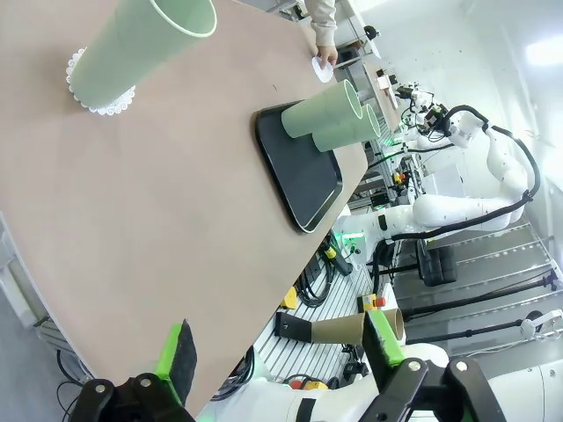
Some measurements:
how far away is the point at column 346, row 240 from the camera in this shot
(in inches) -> 44.8 inches
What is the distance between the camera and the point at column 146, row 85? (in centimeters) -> 37.0 centimeters
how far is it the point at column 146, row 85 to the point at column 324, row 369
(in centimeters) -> 84.3 centimeters
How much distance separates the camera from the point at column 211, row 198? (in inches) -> 17.1 inches
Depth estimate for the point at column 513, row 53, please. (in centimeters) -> 280.9 centimeters
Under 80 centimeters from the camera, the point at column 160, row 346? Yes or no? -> Yes
